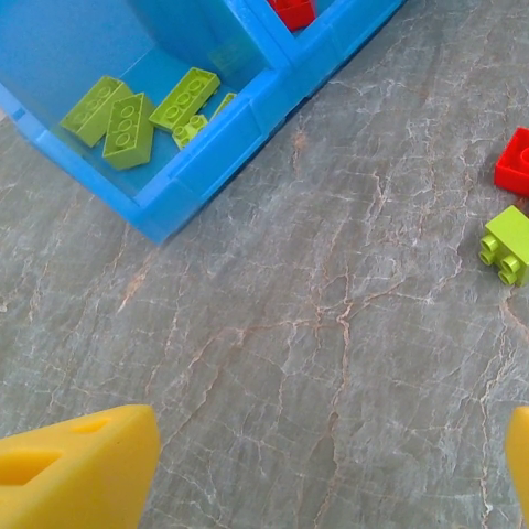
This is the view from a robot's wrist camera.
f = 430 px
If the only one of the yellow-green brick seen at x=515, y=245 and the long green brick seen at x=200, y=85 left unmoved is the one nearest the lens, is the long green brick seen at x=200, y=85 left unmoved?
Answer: no
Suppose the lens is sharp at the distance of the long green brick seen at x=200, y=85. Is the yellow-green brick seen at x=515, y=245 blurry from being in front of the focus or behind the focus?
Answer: in front of the focus
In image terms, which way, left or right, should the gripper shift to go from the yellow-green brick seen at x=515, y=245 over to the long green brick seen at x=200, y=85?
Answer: left
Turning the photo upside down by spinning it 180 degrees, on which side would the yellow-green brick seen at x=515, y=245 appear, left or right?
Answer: left
